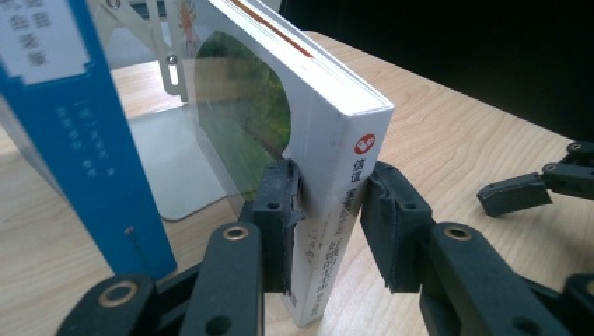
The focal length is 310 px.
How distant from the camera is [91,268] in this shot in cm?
17.1

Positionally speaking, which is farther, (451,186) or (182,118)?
(182,118)

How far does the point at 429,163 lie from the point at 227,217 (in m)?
0.18

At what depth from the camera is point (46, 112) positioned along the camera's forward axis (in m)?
0.09

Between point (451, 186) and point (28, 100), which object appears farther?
point (451, 186)

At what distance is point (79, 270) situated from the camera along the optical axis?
0.554 ft

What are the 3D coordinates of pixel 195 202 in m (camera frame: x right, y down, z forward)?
(-0.071, 0.024, 0.211)

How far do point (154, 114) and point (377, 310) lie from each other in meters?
0.25

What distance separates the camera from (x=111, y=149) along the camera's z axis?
11.0 cm

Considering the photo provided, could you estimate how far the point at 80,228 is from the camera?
0.620 feet

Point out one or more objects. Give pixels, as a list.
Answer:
- white book [343, 140]

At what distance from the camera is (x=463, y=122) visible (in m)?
0.33

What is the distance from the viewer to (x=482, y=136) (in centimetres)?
31.2

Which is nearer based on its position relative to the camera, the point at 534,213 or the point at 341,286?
the point at 341,286

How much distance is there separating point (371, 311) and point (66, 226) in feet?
0.63

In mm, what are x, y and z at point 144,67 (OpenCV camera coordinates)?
(-183, -120, 362)

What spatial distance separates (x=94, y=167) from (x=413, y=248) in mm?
110

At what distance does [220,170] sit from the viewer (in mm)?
214
